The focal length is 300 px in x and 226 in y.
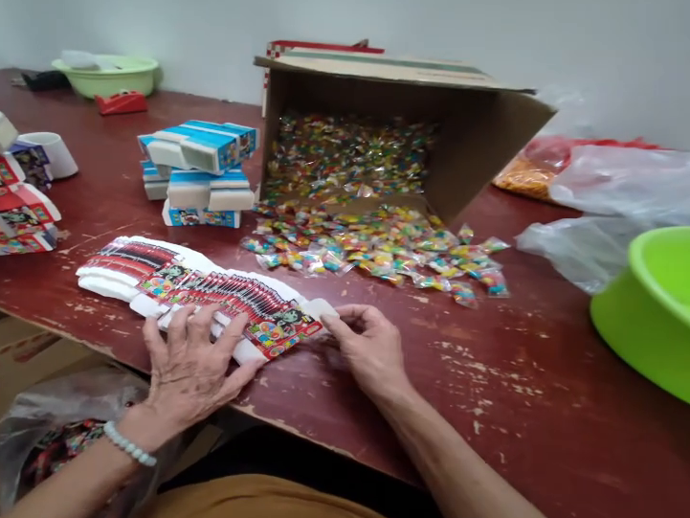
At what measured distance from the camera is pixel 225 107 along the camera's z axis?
3.480 feet

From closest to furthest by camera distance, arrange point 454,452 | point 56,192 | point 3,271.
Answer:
1. point 454,452
2. point 3,271
3. point 56,192

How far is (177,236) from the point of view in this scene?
480mm

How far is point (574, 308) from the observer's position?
0.561 meters

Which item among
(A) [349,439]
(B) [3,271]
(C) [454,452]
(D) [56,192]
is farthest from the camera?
(D) [56,192]

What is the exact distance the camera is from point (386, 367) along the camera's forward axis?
0.301 metres

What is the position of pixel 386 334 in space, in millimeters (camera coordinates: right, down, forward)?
(40, 106, 335)

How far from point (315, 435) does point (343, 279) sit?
273 millimetres

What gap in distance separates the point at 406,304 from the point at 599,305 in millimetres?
273

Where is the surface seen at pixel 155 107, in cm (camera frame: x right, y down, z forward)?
(-68.5, -73.9, 99.9)

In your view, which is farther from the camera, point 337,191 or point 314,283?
point 337,191

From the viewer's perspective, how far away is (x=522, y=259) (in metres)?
0.645

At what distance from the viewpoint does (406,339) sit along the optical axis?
430 mm

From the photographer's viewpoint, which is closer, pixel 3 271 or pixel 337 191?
pixel 3 271

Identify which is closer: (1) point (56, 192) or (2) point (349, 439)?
(2) point (349, 439)

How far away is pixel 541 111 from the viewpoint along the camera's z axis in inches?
19.08

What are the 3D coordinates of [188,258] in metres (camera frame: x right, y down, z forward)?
(-0.230, -0.001, 0.406)

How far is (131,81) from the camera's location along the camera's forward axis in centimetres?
89.1

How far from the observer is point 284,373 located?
339mm

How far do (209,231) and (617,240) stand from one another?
0.704 meters

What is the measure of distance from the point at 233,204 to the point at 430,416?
0.432 metres

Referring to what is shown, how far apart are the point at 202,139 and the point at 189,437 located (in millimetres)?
836

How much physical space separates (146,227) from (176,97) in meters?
1.006
